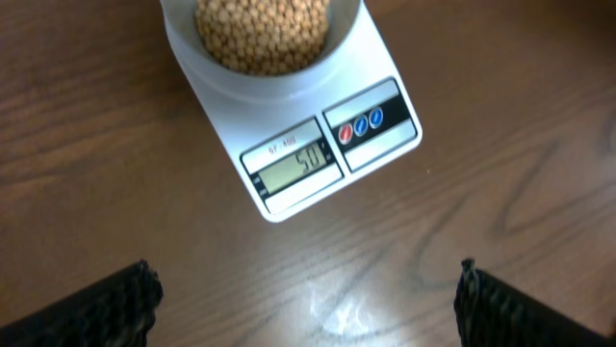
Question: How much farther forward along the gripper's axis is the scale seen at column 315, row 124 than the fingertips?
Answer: 16.8 cm ahead.

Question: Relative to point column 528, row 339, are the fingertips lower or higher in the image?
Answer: The fingertips are higher in the image.

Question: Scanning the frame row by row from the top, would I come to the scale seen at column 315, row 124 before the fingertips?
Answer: Yes.

